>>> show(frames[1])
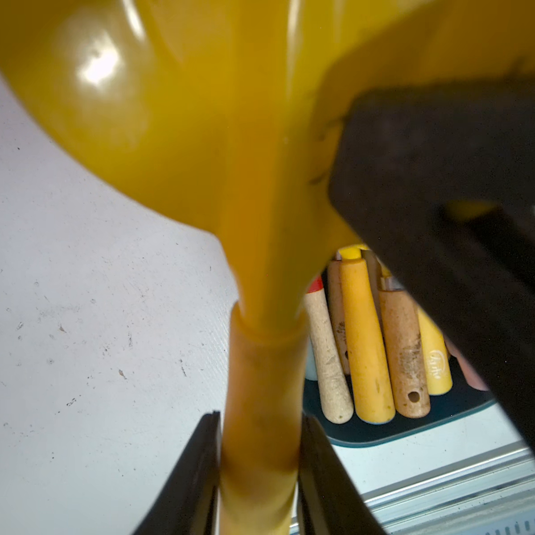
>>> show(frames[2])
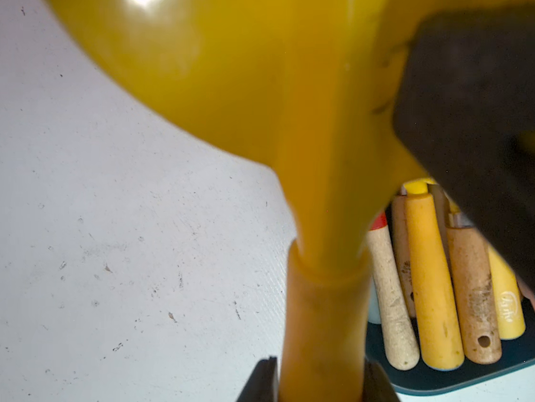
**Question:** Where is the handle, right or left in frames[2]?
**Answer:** right

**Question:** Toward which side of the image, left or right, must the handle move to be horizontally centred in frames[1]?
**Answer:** left

